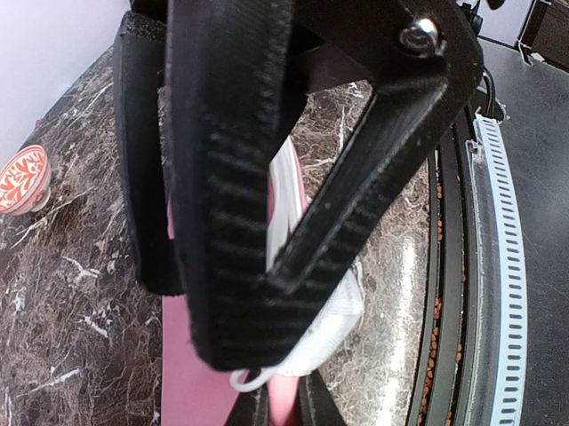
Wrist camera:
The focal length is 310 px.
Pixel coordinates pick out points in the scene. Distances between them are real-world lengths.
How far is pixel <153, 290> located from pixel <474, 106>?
51.0 cm
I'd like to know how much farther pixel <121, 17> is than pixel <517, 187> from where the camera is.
33.0 cm
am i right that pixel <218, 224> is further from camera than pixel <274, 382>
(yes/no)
no
